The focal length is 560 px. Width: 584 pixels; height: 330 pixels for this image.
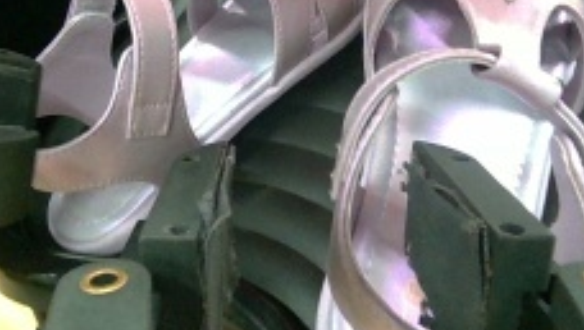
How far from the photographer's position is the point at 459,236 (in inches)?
3.24

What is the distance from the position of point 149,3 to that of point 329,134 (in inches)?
3.12

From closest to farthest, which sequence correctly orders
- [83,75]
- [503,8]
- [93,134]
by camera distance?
[503,8], [93,134], [83,75]

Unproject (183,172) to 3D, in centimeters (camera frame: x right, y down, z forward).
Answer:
(-1.8, 0.1, 9.2)

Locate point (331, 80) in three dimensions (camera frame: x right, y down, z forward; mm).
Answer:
(15, -33, 216)

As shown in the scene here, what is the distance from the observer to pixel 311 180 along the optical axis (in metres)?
0.198

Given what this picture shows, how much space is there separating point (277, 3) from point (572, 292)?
0.147m

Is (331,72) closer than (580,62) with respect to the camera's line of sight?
No

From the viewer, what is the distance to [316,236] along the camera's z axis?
0.186 m

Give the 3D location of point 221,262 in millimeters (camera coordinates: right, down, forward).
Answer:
(-11, 15, 84)

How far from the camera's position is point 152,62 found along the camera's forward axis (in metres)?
0.163

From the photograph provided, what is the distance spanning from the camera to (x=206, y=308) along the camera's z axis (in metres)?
0.075

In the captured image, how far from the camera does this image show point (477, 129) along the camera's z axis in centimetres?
17.0

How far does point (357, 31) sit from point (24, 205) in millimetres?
133

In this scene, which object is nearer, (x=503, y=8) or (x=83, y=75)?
(x=503, y=8)

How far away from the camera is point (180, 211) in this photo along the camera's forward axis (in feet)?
0.260

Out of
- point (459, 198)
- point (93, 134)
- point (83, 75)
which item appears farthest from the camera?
point (83, 75)

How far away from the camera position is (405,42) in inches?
6.84

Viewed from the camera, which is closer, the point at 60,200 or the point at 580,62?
the point at 580,62

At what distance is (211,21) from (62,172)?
0.327 feet

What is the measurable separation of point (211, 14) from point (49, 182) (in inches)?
4.14

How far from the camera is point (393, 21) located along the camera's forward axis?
173 mm
